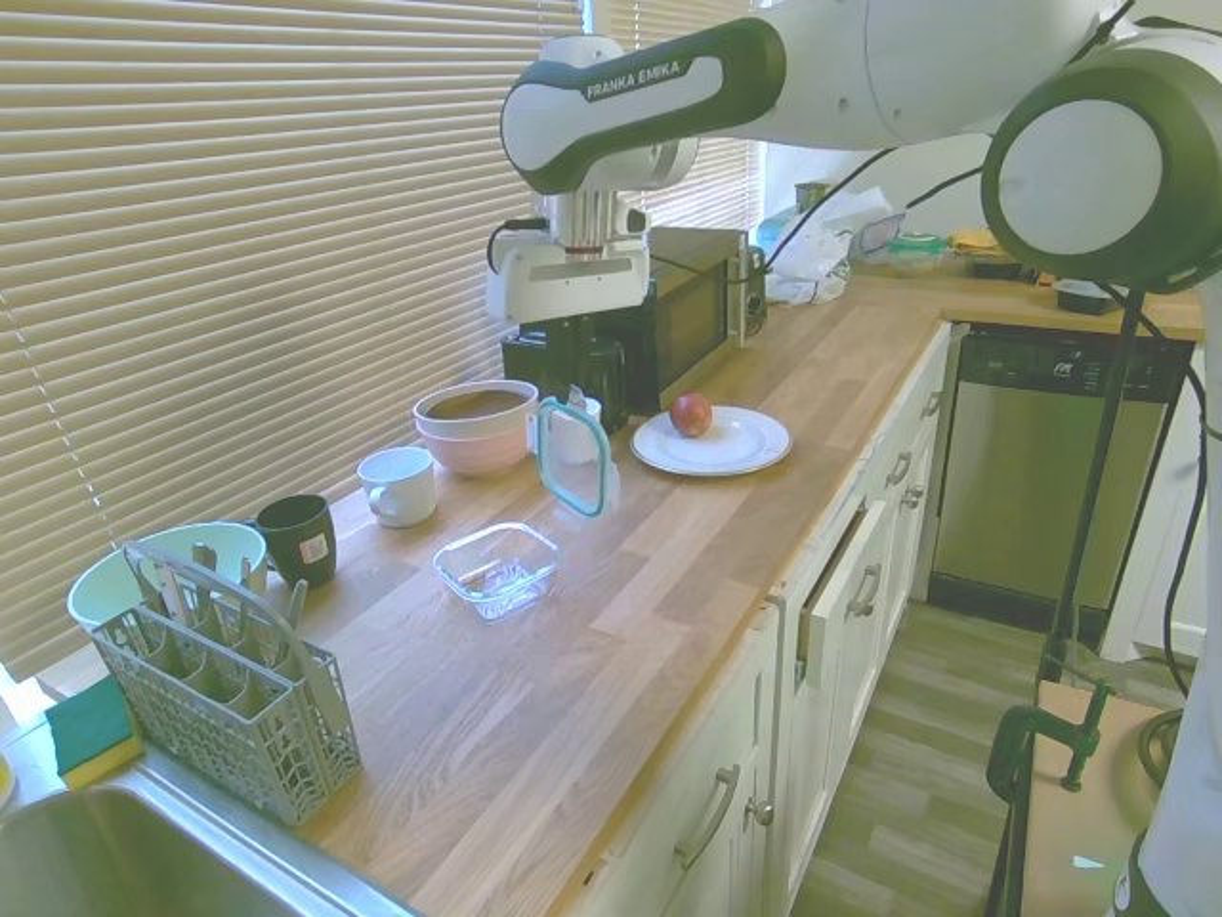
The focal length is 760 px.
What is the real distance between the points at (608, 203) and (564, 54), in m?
0.133
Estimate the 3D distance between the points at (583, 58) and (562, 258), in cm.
17.7
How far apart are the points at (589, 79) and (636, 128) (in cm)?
5.6
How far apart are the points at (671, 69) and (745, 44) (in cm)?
5.4
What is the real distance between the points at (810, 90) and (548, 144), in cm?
20.3
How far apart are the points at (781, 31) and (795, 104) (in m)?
0.043
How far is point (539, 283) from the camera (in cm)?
73.9
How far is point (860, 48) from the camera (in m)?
0.450
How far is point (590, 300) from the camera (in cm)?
79.2
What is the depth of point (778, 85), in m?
0.475
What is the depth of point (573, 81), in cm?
55.7
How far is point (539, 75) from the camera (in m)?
0.578
